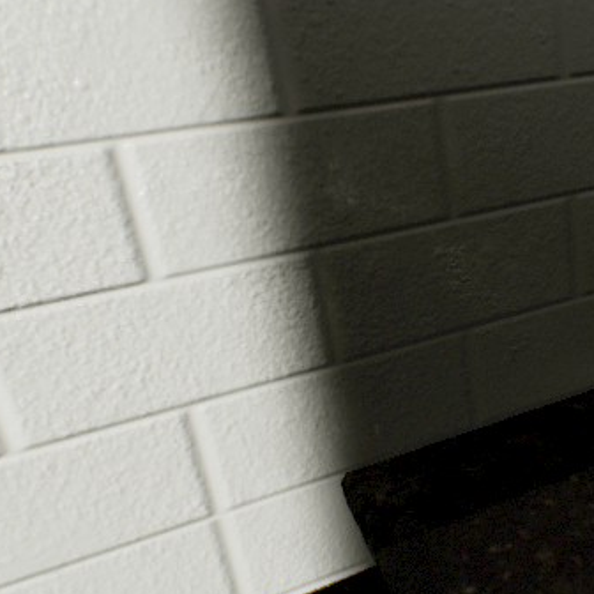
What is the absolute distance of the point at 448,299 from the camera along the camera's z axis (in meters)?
0.80

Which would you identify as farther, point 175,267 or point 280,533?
point 280,533

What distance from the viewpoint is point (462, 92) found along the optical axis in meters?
0.73

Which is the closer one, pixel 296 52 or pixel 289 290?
pixel 296 52

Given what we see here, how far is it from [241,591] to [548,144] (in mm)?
788

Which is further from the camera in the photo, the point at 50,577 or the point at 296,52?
the point at 50,577

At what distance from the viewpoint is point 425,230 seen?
770 mm

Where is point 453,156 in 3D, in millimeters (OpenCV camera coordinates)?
(218, -195, 753)

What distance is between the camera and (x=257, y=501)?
2.68 ft

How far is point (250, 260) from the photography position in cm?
74

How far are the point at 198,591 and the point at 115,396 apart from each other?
31 centimetres

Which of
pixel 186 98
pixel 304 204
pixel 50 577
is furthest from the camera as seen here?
pixel 50 577

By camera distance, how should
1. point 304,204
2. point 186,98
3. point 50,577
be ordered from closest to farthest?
point 186,98 < point 304,204 < point 50,577

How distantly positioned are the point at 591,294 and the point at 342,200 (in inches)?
17.4

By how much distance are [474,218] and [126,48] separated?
0.48 meters

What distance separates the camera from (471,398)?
85 cm

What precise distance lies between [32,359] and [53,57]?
34 cm

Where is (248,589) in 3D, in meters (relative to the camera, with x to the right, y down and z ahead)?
(-0.06, 0.42, 0.85)

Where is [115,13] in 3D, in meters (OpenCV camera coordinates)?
(-0.19, -0.31, 0.65)

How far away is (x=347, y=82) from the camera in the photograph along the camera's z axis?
708 mm

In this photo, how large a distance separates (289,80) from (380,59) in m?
0.12

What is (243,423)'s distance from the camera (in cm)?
79

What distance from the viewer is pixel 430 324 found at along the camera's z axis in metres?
0.80
